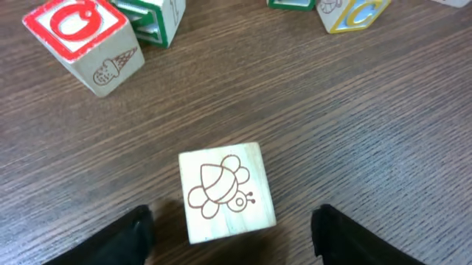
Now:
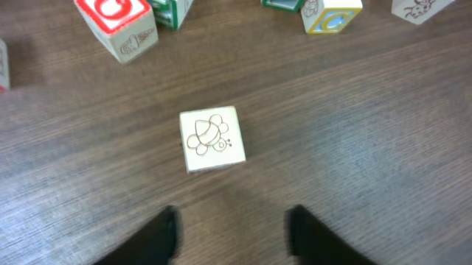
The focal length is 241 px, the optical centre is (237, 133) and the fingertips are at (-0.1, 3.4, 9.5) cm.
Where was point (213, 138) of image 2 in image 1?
[227, 191]
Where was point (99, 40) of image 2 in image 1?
[69, 71]
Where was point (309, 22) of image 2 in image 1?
[330, 19]
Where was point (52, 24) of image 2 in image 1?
[10, 60]
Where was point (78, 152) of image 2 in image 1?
[46, 223]
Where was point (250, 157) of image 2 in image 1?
[281, 204]
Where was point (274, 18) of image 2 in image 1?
[286, 20]
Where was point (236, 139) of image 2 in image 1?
[261, 192]
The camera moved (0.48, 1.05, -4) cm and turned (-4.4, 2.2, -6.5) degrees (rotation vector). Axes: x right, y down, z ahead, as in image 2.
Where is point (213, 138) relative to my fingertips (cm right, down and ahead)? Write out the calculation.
Same point in image 1: (227, 191)
Lens distortion: small
With the camera's turn undone = (227, 191) rotated by (4.4, -2.2, 6.5) degrees = (213, 170)
Disparity in y = 170 − 138 = 32 px
Pixels from centre = 170 − 133 = 37 px
Depth = (focal length × move down − pixels from centre × move ahead) ÷ disparity = (241 × 1.05 − 37 × (-4)) ÷ 32 = (253.05 − (-148)) ÷ 32 = 401.05 ÷ 32 = 12.5 cm
Right of the camera = (x − centre x) × depth ÷ focal length = (213 − 237) × 12.5 ÷ 241 = -1.2 cm
Down from the camera = (y − centre y) × depth ÷ focal length = (138 − 133) × 12.5 ÷ 241 = 0.3 cm
From the fingertips = (right, down, depth) − fingertips = (-1.2, 0.3, 12.5) − (-0.1, 3.4, 9.5) = (-1.1, -3.1, 3.0) cm
Between the fingers? no
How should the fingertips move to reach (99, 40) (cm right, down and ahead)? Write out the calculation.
Same point in image 1: (69, 71)
Lens distortion: small
With the camera's turn undone = (69, 71) rotated by (4.4, -2.2, 6.5) degrees = (60, 28)
Disparity in x = 60 − 99 = -39 px
Pixels from centre = 60 − 237 = -177 px
Depth = (focal length × move right − pixels from centre × move ahead) ÷ disparity = (241 × 0.48 − (-177) × (-4)) ÷ (-39) = (115.68 − 708) ÷ (-39) = -592.32 ÷ (-39) = 15.2 cm
Right of the camera ≈ -8.8 cm
Down from the camera ≈ -6.0 cm
From the fingertips = (right, down, depth) − fingertips = (-8.8, -6.0, 15.2) − (-0.1, 3.4, 9.5) = (-8.7, -9.4, 5.7) cm
Between the fingers? no
